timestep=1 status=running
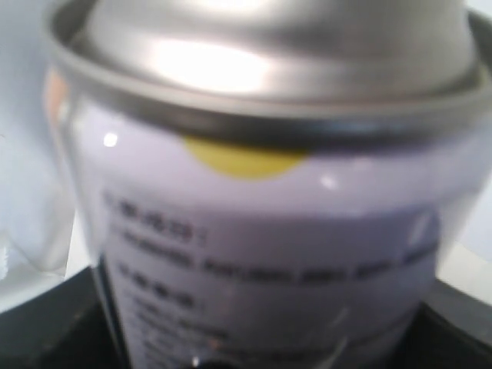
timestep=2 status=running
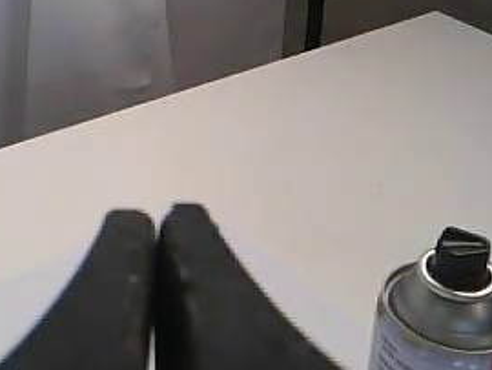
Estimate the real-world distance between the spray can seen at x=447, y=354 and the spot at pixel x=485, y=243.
0.047 meters.

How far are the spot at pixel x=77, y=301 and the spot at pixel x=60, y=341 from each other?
0.010 meters.

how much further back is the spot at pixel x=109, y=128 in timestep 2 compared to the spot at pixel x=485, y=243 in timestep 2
0.359 meters.

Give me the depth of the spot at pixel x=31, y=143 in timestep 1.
0.534 meters.

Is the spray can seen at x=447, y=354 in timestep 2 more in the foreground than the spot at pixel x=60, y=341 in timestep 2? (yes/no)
No.

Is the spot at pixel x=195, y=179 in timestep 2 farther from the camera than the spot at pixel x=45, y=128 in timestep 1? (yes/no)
Yes.

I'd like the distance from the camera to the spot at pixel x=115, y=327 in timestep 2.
0.091 meters.

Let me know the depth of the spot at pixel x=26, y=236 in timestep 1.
0.615 meters.

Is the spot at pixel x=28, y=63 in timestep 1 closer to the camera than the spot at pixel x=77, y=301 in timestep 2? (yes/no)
No.

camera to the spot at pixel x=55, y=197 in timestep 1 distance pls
0.608 meters.

